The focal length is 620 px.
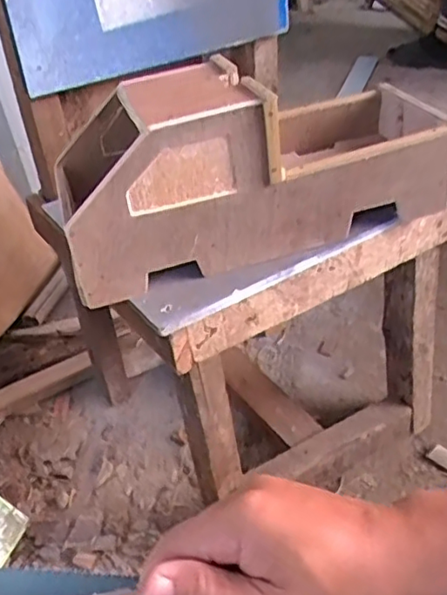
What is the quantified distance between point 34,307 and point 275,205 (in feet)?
2.440

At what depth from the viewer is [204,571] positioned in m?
0.267

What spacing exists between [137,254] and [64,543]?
0.473 m

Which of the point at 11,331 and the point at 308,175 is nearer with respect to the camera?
the point at 308,175

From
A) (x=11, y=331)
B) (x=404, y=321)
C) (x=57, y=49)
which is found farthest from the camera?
(x=11, y=331)

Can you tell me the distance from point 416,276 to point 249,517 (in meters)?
0.554

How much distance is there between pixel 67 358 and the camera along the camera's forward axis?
3.468 feet

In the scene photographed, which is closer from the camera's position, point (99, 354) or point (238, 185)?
point (238, 185)

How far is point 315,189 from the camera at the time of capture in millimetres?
597

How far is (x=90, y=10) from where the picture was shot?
70.6 centimetres

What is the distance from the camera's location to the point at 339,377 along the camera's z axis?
1.024m

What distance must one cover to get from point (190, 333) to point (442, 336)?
0.659 meters

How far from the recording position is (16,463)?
950 millimetres

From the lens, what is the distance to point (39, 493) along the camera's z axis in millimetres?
901

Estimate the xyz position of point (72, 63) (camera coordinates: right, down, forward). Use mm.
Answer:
(-175, -271, 719)

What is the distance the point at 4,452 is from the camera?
0.971m

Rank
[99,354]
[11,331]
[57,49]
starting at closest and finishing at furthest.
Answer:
[57,49] → [99,354] → [11,331]

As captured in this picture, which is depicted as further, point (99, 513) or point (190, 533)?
point (99, 513)

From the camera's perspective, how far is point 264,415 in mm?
916

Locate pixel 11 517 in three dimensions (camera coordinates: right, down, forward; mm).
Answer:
(-266, 276, 764)

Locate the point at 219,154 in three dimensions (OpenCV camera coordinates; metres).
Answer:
(-0.004, -0.127, 0.554)

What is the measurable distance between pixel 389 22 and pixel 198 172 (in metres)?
1.692

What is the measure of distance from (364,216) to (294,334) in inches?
19.32
